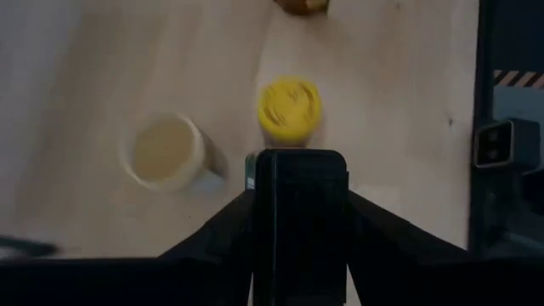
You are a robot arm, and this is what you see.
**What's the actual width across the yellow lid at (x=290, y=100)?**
Around 4.5 cm across.

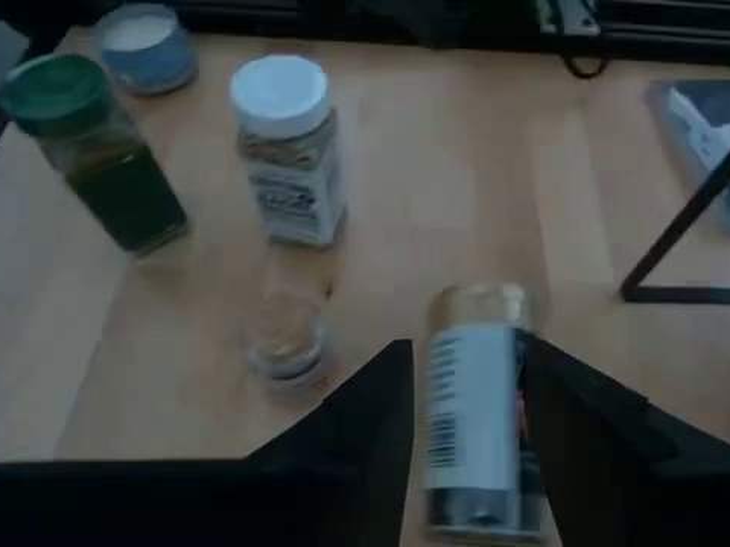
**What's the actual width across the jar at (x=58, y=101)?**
Around 4.0 cm across.

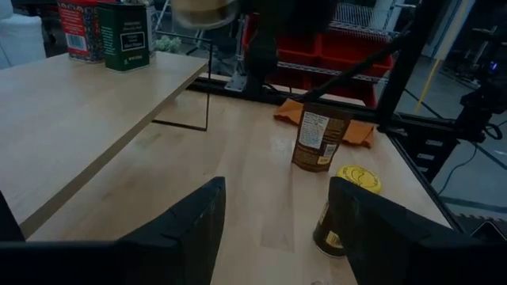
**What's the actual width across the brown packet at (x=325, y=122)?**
Around 7.3 cm across.

